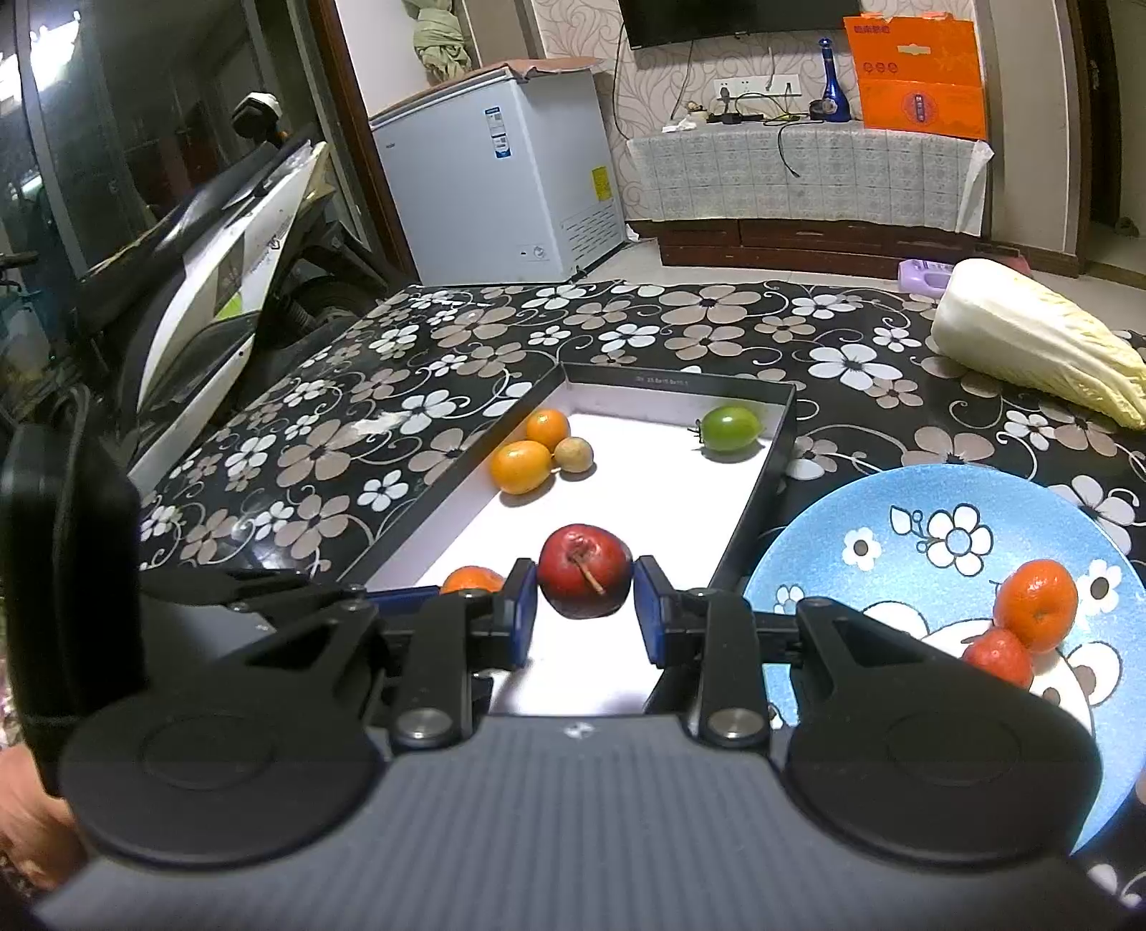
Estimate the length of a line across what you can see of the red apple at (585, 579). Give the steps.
Physical size: about 2.5 cm
Edge pixels: (585, 525), (585, 618)
Size in the image = 618 - 525 = 93 px
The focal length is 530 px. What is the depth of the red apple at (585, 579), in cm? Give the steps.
Depth = focal length * physical size / size in the image = 530 * 2.5 / 93 = 14.2 cm
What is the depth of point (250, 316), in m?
1.008
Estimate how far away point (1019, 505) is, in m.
0.202
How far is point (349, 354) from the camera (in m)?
0.646
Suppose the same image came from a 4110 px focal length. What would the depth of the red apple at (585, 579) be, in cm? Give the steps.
Depth = focal length * physical size / size in the image = 4110 * 2.5 / 93 = 110.5 cm
